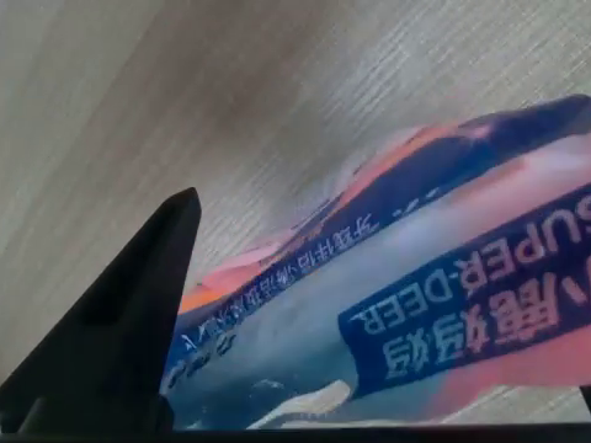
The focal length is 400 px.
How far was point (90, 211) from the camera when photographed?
11.90 inches

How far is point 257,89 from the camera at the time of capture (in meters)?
0.238

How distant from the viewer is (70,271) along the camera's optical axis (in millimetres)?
321

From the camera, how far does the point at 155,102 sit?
26.6cm

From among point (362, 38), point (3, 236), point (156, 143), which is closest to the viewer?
point (362, 38)

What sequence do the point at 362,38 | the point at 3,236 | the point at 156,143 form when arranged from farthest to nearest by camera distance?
the point at 3,236
the point at 156,143
the point at 362,38

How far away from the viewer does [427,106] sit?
0.205m

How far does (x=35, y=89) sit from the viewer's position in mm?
304

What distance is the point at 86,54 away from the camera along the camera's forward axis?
11.05 inches

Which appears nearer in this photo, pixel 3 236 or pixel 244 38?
pixel 244 38

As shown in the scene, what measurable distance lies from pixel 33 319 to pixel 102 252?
105 millimetres

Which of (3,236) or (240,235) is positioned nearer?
(240,235)

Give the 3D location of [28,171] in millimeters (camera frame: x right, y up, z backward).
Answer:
(-205, 39, -320)

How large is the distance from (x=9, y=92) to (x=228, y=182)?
0.648ft

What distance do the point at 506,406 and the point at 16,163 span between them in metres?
0.381

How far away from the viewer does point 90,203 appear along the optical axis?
0.301 meters

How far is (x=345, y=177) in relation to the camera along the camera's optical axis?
0.744 feet

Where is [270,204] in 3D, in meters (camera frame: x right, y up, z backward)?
(-0.015, 0.010, -0.247)

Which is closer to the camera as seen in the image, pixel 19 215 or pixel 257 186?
pixel 257 186

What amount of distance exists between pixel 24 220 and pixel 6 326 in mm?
103

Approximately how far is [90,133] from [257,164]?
0.132 meters

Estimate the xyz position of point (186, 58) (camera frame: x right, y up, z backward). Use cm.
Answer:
(-6.7, 10.2, -25.3)

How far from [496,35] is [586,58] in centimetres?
4.2
